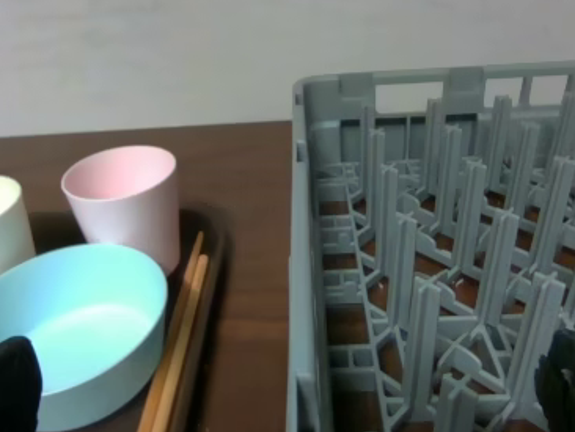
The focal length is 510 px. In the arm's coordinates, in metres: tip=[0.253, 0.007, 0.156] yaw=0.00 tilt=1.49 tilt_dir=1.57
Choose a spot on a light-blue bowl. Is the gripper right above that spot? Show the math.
Light-blue bowl: at (77, 299)
Going straight down, the gripper lands: below the picture
Offset right in the picture ~ -0.148 m
Offset up in the picture ~ 0.192 m
Picture right, in the arm's axes = (cos(yaw), sin(yaw)) = (cos(0.00), sin(0.00)) = (1.000, 0.000)
Picture up, in the arm's axes = (-sin(yaw), cos(yaw)) = (0.000, 1.000)
Move = offset right * picture right + offset up * picture up = -0.148 * (1.000, 0.000) + 0.192 * (0.000, 1.000) = (-0.148, 0.192) m
New position = tip + move = (0.253, 0.007) + (-0.148, 0.192) = (0.105, 0.199) m
Length of the move = sqrt((-0.148)**2 + 0.192**2) = 0.242 m
Lined up (within 0.02 m)? 0.242 >= 0.02, so no
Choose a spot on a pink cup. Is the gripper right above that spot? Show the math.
Pink cup: at (120, 211)
Going straight down, the gripper lands: below the picture
Offset right in the picture ~ -0.110 m
Offset up in the picture ~ 0.208 m
Picture right, in the arm's axes = (cos(yaw), sin(yaw)) = (cos(0.00), sin(0.00)) = (1.000, 0.000)
Picture up, in the arm's axes = (-sin(yaw), cos(yaw)) = (0.000, 1.000)
Move = offset right * picture right + offset up * picture up = -0.110 * (1.000, 0.000) + 0.208 * (0.000, 1.000) = (-0.110, 0.208) m
New position = tip + move = (0.253, 0.007) + (-0.110, 0.208) = (0.143, 0.215) m
Length of the move = sqrt((-0.110)**2 + 0.208**2) = 0.235 m
Lined up (within 0.02 m)? 0.235 >= 0.02, so no
